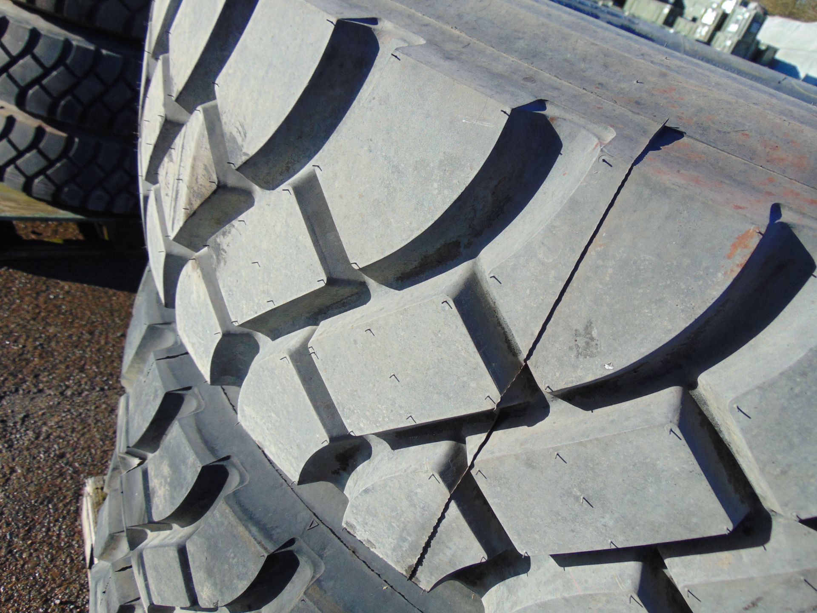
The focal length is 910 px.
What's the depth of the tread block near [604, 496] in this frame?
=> roughly 41.2cm
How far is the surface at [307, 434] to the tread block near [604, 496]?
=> roughly 17.1cm
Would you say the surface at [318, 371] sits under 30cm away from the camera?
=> no
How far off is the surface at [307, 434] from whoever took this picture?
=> roughly 50.1cm
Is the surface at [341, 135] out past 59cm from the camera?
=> no
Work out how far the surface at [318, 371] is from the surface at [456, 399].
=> roughly 9.4cm
